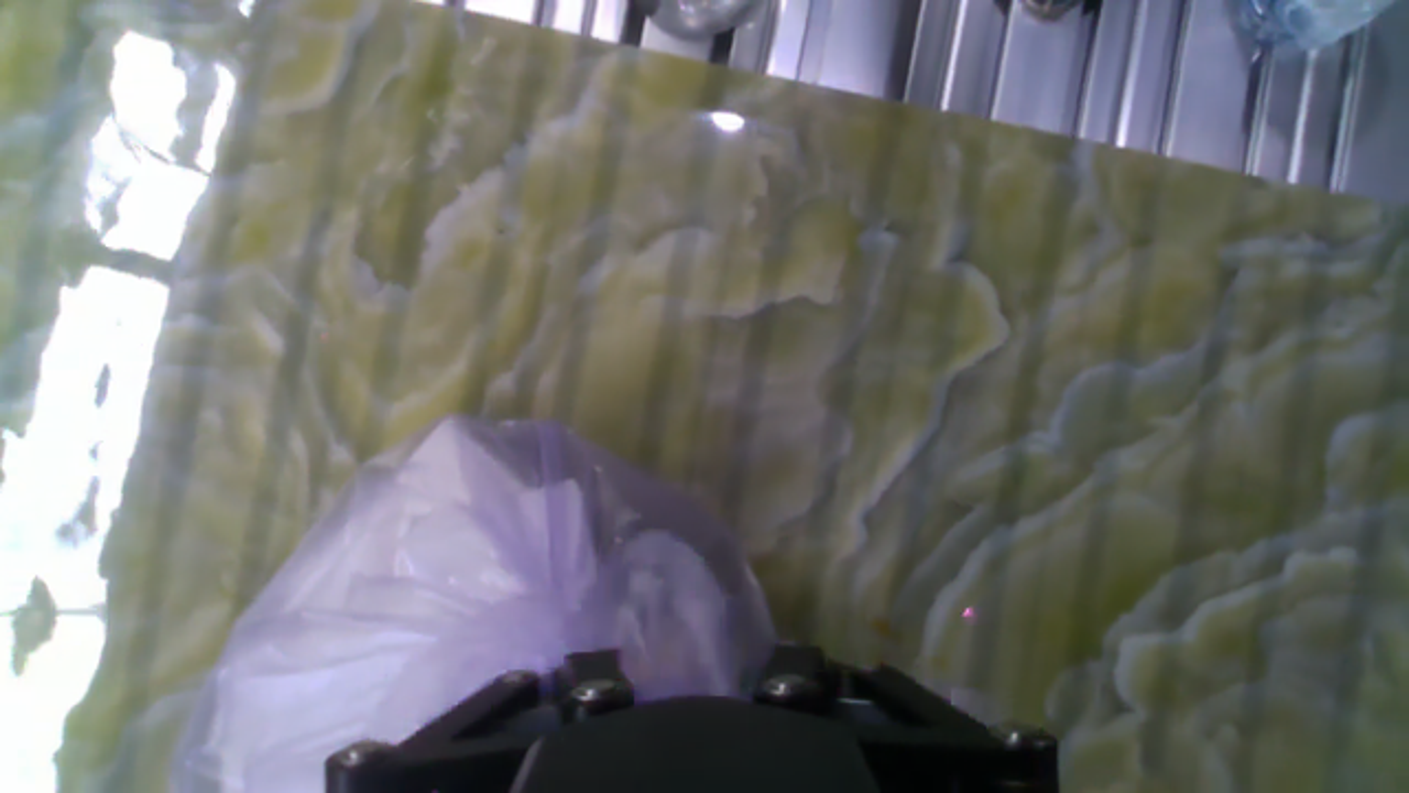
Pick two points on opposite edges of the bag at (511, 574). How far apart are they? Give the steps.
Real size ≈ 19.3 cm
Opposite edges: (229, 639), (722, 527)
Size in pixels = √((722 − 229)² + (639 − 527)²) = 506 px
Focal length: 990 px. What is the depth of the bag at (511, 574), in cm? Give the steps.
Distance from the camera = focal length × real size ÷ size in pixels = 990 × 19.3 ÷ 506 = 37.8 cm
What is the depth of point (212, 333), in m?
0.44
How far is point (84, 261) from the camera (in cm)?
43.6
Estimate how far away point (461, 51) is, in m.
0.44
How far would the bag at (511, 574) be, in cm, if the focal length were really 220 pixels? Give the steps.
Distance from the camera = focal length × real size ÷ size in pixels = 220 × 19.3 ÷ 506 = 8.4 cm
